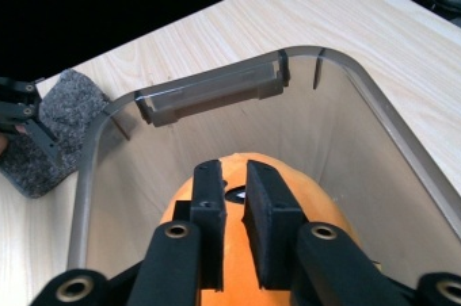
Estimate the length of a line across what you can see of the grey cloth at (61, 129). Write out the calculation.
Real size: about 14.1 cm
Opposite edges: (16, 187), (95, 87)
Size in the image = sqrt((95 - 16)^2 + (187 - 87)^2) = 127 px
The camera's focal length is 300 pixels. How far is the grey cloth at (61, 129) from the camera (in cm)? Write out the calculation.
Depth = focal length * real size / size in the image = 300 * 14.1 / 127 = 33.3 cm
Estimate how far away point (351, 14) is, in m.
0.380
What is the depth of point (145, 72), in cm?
40.8
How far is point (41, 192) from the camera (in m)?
0.324
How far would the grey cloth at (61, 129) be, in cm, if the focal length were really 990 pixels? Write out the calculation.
Depth = focal length * real size / size in the image = 990 * 14.1 / 127 = 109.9 cm
